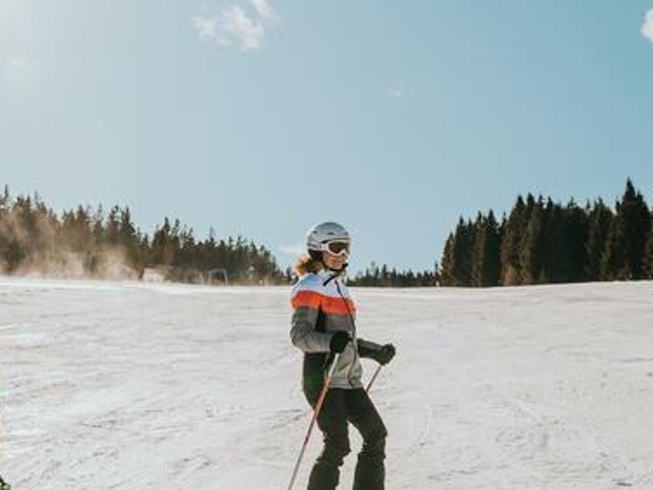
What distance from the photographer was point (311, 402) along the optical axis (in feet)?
20.8

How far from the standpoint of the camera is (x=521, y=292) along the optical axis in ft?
110

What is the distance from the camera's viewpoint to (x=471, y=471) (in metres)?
8.41

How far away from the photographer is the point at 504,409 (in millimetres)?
11726

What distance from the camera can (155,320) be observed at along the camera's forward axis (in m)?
21.9

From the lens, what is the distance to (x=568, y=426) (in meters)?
10.6

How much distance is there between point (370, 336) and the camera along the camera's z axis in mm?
20068

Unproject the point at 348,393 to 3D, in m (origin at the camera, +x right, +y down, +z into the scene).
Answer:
(0.13, 1.10, 6.38)

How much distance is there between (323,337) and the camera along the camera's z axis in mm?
6176

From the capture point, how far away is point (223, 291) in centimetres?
3546
